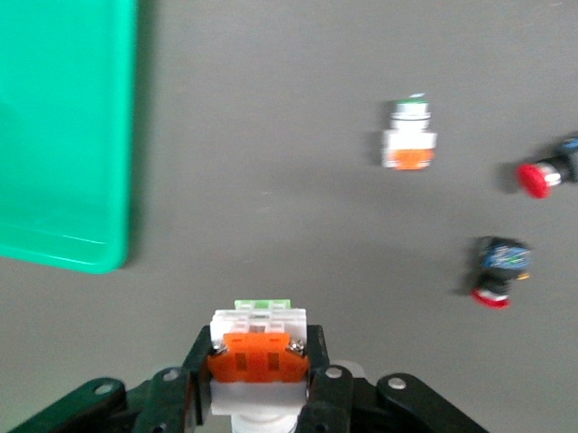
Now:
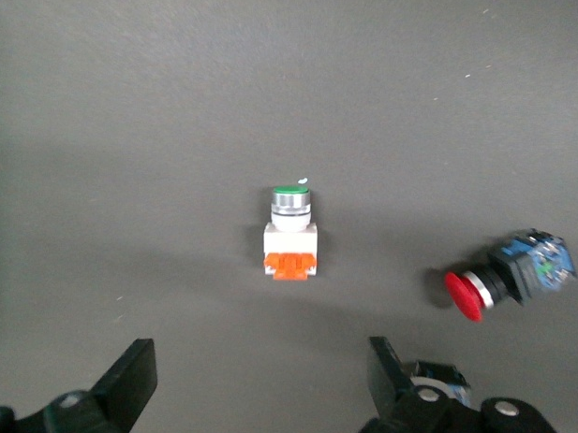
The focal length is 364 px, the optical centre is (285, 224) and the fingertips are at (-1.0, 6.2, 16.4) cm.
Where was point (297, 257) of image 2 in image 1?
[412, 153]
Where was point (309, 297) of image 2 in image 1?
[418, 184]
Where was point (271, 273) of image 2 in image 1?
[394, 166]
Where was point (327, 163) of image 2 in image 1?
[439, 79]
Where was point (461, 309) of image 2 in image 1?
[530, 190]
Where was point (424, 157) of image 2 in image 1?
[514, 74]
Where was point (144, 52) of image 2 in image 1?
out of view
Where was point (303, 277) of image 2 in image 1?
[416, 168]
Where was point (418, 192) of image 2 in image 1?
[505, 102]
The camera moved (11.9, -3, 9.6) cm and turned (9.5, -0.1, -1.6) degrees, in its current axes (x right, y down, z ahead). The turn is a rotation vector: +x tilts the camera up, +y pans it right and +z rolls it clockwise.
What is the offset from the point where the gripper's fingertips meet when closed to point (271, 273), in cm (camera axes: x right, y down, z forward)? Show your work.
Same point in image 1: (394, 166)
Lens distortion: small
Without the rotation = (394, 166) rotated by (-9.5, 0.1, 1.6) degrees = (394, 230)
Disparity in x = 394 - 271 = 123 px
Pixels from centre = 394 - 285 = 109 px
Depth = (focal length · move right - pixels from centre · move ahead) / disparity = (364 · 11.9 - 109 · 9.6) / 123 = (4331.6 - 1046.4) / 123 = 3285.2 / 123 = 26.7 cm
Right of the camera = (x - centre x) · depth / focal length = (271 - 285) · 26.7 / 364 = -1.0 cm
Down from the camera = (y - centre y) · depth / focal length = (273 - 224) · 26.7 / 364 = 3.6 cm
From the fingertips = (right, down, depth) - fingertips = (-1.0, 3.6, 26.7) - (-1.0, 6.2, 16.4) = (0.0, -2.6, 10.3) cm
If I closed now, would that point be between the fingertips? no
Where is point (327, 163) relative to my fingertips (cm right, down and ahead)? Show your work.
Same point in image 1: (439, 79)
Lens distortion: small
Without the rotation = (439, 79) rotated by (-9.5, 0.1, 1.6) degrees = (435, 149)
Disparity in x = 435 - 327 = 108 px
Pixels from centre = 435 - 285 = 150 px
Depth = (focal length · move right - pixels from centre · move ahead) / disparity = (364 · 11.9 - 150 · 9.6) / 108 = (4331.6 - 1440) / 108 = 2891.6 / 108 = 26.8 cm
Right of the camera = (x - centre x) · depth / focal length = (327 - 285) · 26.8 / 364 = 3.1 cm
Down from the camera = (y - centre y) · depth / focal length = (163 - 224) · 26.8 / 364 = -4.5 cm
From the fingertips = (right, down, depth) - fingertips = (3.1, -4.5, 26.8) - (-1.0, 6.2, 16.4) = (4.1, -10.7, 10.4) cm
If I closed now, would that point be between the fingertips? no
